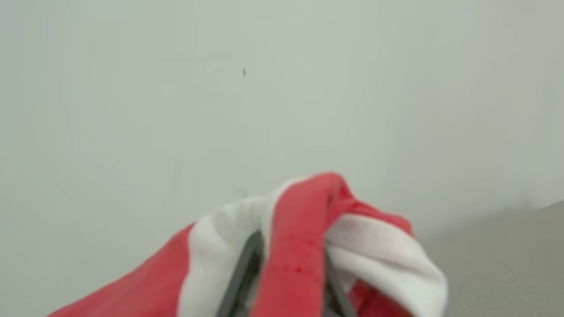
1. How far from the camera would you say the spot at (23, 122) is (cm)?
Approx. 45.6cm.
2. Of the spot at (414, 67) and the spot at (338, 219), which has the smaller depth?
The spot at (338, 219).
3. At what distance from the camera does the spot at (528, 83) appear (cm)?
Approx. 113.6cm.
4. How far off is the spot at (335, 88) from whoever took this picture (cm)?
Approx. 72.4cm.
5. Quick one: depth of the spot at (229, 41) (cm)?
Approx. 58.6cm.
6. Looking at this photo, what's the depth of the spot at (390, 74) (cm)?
Approx. 79.7cm.
